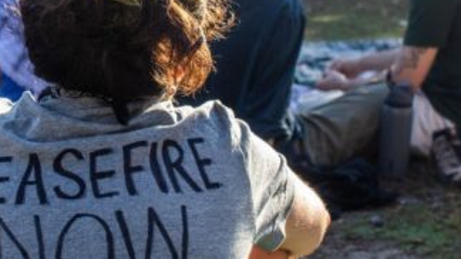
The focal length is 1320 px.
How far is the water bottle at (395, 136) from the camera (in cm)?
544.9
